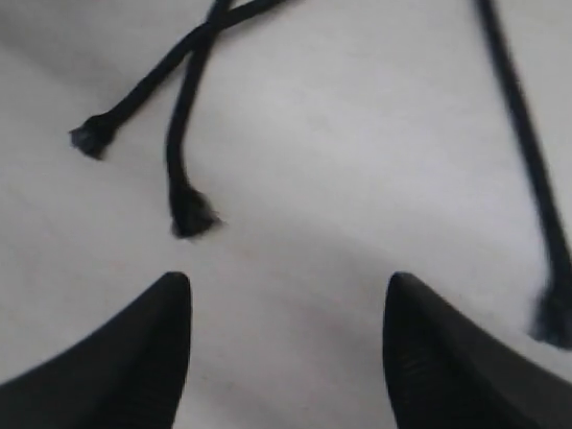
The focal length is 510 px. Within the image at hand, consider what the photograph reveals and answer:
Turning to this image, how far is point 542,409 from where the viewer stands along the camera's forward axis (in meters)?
0.067

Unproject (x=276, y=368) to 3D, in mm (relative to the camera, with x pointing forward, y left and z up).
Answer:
(232, 4, -68)

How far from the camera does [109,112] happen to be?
258mm

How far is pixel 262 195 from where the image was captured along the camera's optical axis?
237mm

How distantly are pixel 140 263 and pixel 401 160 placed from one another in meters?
0.133

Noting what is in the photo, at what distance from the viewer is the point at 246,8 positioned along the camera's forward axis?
0.237 metres

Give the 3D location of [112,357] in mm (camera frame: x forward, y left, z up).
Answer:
(79, 26, -21)

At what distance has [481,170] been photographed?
0.695 feet

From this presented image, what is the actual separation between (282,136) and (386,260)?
0.072 m

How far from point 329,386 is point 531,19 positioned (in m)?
0.173

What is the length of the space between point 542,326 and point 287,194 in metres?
0.114

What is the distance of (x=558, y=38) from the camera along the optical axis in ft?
0.676

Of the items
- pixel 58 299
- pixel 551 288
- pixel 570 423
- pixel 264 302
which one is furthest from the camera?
pixel 58 299

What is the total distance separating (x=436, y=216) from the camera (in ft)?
0.708

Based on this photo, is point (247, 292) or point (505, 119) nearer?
point (505, 119)

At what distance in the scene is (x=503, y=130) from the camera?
210 mm

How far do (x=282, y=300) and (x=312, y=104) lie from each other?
3.51 inches

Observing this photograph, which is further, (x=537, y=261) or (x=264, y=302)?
(x=264, y=302)

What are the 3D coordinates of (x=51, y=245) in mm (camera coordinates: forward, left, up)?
(265, 121, -16)

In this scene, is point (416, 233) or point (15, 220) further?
point (15, 220)

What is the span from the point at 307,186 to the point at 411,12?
8.8cm

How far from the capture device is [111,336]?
8.6cm

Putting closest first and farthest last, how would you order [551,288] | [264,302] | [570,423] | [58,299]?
[570,423] < [551,288] < [264,302] < [58,299]
